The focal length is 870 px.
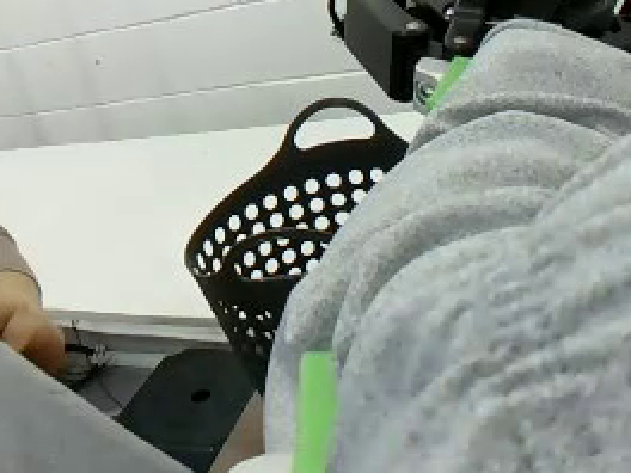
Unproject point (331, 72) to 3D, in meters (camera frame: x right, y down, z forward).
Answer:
(0.034, -0.341, 1.790)

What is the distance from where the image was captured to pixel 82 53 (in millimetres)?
1966

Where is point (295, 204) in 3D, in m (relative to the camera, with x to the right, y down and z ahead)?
(-0.019, -0.030, 0.811)

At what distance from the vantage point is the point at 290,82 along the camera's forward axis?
1832 millimetres

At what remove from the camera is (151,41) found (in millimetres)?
1888

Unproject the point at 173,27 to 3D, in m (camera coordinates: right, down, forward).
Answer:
(-0.313, -0.458, 1.851)

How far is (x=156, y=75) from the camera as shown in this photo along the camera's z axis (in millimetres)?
1931

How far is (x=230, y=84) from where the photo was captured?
188.6 cm

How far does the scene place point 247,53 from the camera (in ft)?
5.997

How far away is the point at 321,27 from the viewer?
1745 mm

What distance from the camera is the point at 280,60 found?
71.37 inches

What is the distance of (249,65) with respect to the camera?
1.840m
